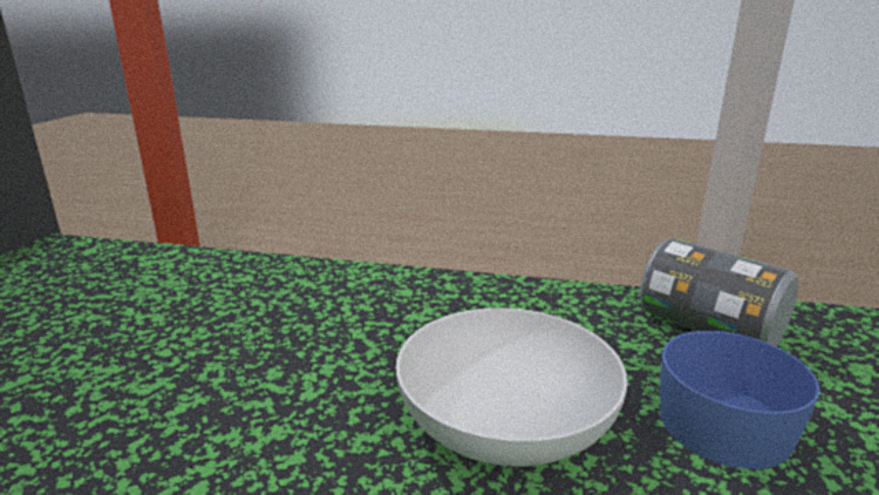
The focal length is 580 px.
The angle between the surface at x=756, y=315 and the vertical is 14 degrees.
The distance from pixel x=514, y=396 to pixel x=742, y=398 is 7 inches.
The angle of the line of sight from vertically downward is 67 degrees.
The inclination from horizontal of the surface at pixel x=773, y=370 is 86 degrees.
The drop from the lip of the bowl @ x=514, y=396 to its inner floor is 2 inches.
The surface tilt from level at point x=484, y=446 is 81 degrees.
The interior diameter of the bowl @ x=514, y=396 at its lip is 6 inches.
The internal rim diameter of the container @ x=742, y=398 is 4 inches.
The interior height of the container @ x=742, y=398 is 2 inches.
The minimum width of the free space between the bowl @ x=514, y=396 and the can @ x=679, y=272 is 5 inches.
